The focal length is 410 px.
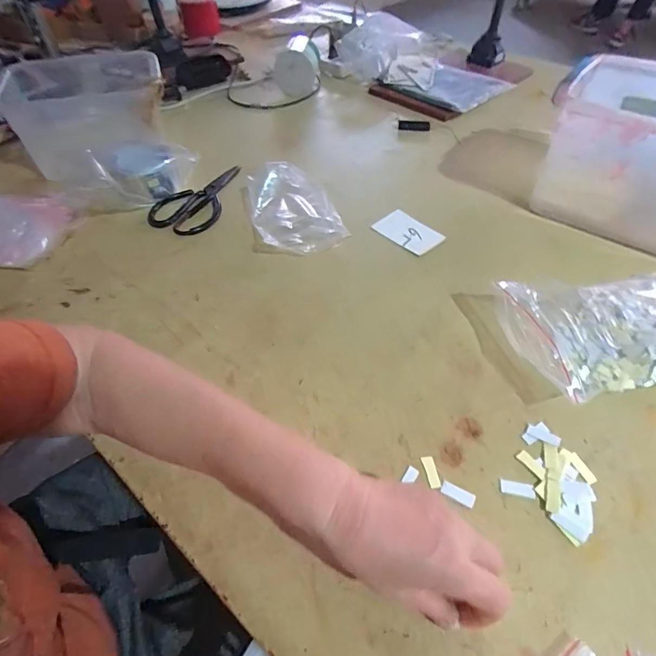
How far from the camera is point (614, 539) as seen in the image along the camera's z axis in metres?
0.338

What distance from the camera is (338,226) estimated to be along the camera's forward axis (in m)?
0.562

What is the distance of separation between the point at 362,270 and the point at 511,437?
0.266 m

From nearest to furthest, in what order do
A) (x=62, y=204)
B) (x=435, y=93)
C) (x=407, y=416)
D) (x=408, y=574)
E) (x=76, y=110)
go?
(x=408, y=574) < (x=407, y=416) < (x=62, y=204) < (x=76, y=110) < (x=435, y=93)

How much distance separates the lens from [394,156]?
757 mm

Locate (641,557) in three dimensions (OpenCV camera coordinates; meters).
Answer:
(0.249, 0.183, 0.329)

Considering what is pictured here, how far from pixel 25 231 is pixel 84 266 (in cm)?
7.5

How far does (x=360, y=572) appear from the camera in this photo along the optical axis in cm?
25.7

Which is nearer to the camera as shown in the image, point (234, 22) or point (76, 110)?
point (76, 110)

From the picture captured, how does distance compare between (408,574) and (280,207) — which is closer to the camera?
(408,574)

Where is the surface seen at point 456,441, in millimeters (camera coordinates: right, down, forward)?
(123, 109, 392)

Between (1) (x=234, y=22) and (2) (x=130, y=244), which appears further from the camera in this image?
(1) (x=234, y=22)

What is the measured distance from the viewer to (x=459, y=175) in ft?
2.289

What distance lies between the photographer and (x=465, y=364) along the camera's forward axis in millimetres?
451

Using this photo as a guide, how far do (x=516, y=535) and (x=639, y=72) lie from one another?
0.617 m

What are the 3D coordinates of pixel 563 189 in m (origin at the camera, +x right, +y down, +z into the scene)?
(0.338, -0.197, 0.605)

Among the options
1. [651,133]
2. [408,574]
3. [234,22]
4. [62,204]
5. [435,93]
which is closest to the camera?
[408,574]

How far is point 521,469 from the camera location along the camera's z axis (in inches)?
14.70

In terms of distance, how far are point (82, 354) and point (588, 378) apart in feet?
1.568

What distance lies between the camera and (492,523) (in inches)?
13.58

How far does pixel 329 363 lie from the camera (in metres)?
0.440

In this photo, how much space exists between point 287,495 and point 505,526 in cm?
19.7

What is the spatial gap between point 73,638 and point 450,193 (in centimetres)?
71.6
